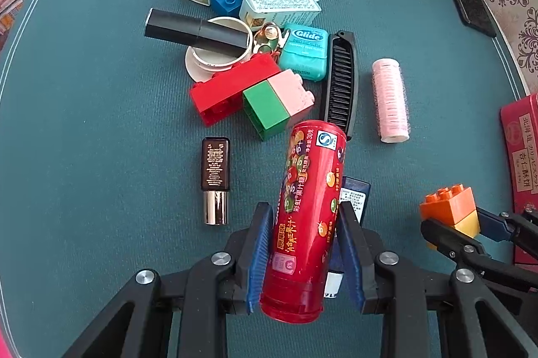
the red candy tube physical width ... 1in
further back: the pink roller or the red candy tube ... the pink roller
